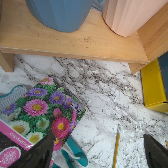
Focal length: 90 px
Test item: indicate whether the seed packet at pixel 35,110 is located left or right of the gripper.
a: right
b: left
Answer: b
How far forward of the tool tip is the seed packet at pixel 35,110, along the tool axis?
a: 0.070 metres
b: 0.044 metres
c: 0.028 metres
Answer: a
